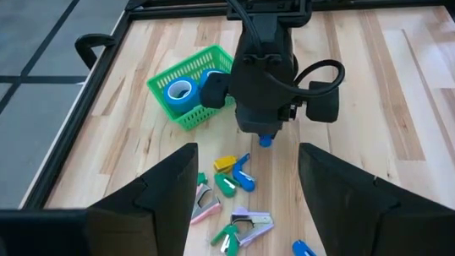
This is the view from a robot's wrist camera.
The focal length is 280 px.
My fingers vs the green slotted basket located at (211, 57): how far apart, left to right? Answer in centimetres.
3.9 cm left
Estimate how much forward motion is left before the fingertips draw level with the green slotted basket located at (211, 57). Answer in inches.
Approximately 17.0 in
